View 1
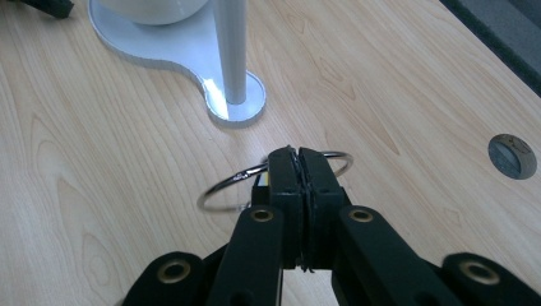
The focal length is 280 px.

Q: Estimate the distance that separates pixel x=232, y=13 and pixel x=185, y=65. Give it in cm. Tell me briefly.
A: Taking depth into account, pixel x=232, y=13 and pixel x=185, y=65 are 12.6cm apart.
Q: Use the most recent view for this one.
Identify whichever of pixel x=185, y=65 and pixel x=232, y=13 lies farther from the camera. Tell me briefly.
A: For pixel x=185, y=65 versus pixel x=232, y=13, the deeper object is pixel x=185, y=65.
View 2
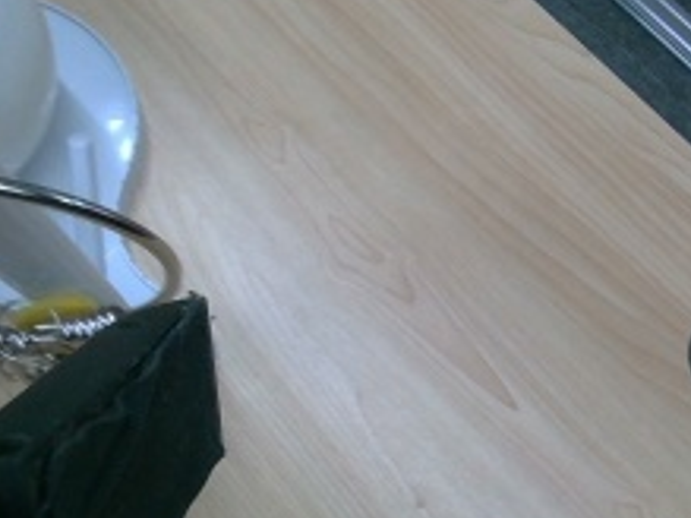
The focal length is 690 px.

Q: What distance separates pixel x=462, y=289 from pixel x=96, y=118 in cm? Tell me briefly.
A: As the crow flies, pixel x=462, y=289 to pixel x=96, y=118 is 19.7cm.
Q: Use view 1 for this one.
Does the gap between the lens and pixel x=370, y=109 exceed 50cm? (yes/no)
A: No
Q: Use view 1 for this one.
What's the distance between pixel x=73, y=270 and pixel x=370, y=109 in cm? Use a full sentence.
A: The actual distance between pixel x=73, y=270 and pixel x=370, y=109 is close to 30.1cm.
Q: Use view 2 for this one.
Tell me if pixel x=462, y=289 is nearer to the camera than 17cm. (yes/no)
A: No
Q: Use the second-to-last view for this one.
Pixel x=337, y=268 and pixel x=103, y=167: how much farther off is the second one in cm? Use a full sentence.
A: Relative to the camera, pixel x=103, y=167 is deeper than pixel x=337, y=268 by 16.9cm.
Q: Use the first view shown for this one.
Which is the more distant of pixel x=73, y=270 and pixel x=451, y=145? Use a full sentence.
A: In terms of distance to the camera, between pixel x=73, y=270 and pixel x=451, y=145 the larger belongs to pixel x=451, y=145.
